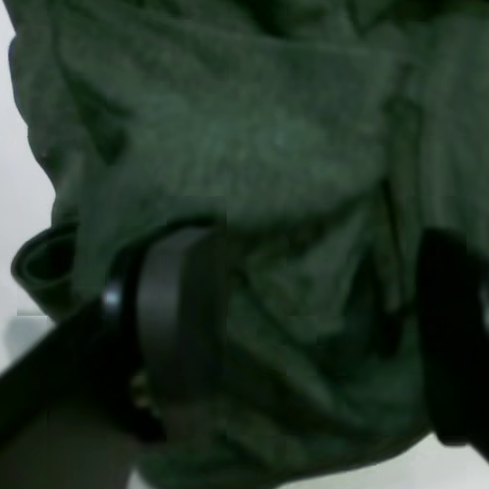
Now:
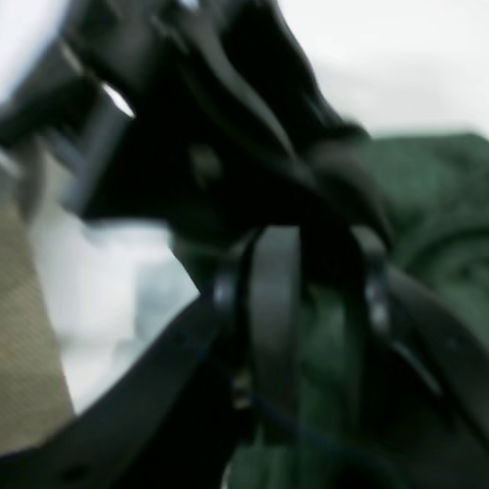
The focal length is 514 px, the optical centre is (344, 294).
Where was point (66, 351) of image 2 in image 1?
out of view
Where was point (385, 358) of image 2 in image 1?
on the gripper
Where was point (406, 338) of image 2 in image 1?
on the gripper
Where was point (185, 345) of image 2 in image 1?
on the gripper
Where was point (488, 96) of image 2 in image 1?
out of view
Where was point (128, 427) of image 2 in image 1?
on the gripper
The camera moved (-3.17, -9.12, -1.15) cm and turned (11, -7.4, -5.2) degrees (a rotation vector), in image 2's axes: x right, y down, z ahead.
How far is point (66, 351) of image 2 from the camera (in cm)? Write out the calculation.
Same point in image 1: out of view, so can't triangulate
Estimated depth ≈ 22.3 cm
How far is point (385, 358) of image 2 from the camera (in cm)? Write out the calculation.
Same point in image 1: it moves with the camera, so can't triangulate
Estimated depth ≈ 8.9 cm
